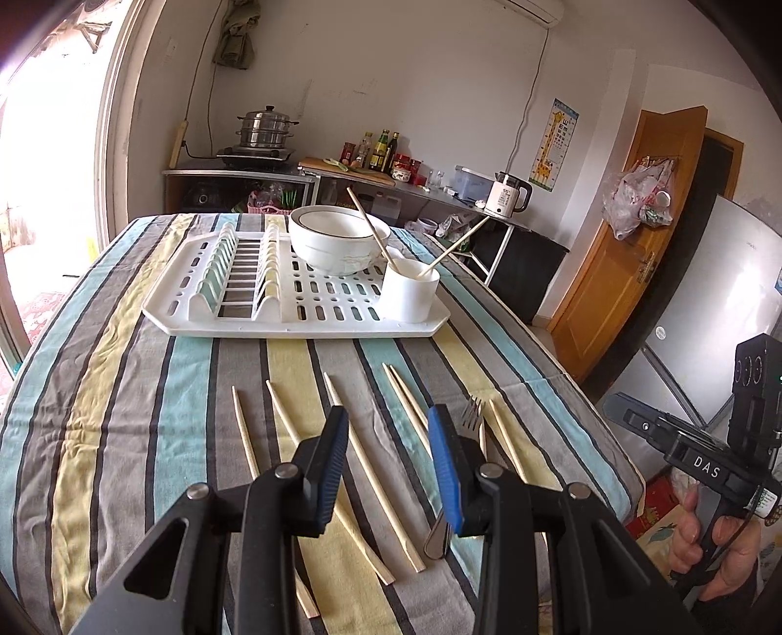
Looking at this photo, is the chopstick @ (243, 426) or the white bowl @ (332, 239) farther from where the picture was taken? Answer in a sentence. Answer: Between the chopstick @ (243, 426) and the white bowl @ (332, 239), the more distant from the lens is the white bowl.
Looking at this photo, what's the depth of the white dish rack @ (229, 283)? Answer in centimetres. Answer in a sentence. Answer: The white dish rack @ (229, 283) is at a depth of 35.7 centimetres.
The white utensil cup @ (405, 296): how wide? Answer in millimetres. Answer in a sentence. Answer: The estimated width of the white utensil cup @ (405, 296) is 65 millimetres.
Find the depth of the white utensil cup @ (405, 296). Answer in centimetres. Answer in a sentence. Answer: The estimated depth of the white utensil cup @ (405, 296) from the camera is 35.7 centimetres.
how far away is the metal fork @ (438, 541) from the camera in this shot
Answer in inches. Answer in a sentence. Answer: The estimated depth of the metal fork @ (438, 541) from the camera is 7.1 inches.
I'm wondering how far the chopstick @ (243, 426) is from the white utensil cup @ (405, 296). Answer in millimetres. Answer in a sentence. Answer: The distance of the white utensil cup @ (405, 296) from the chopstick @ (243, 426) is about 232 millimetres.
